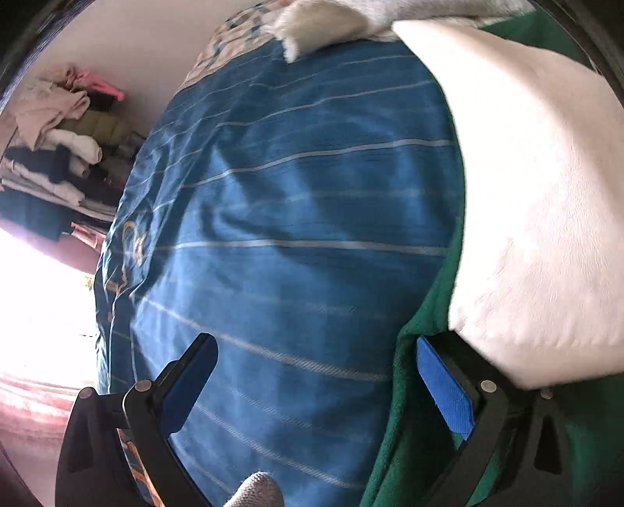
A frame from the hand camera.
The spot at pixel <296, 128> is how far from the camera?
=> About 17.3cm from the camera.
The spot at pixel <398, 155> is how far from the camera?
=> About 12.5cm from the camera.
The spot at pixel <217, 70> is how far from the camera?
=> About 33.3cm from the camera.
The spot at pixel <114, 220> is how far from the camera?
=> About 33.5cm from the camera.
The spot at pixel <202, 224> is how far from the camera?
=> About 19.8cm from the camera.
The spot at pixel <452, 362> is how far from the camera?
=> About 7.1cm from the camera.
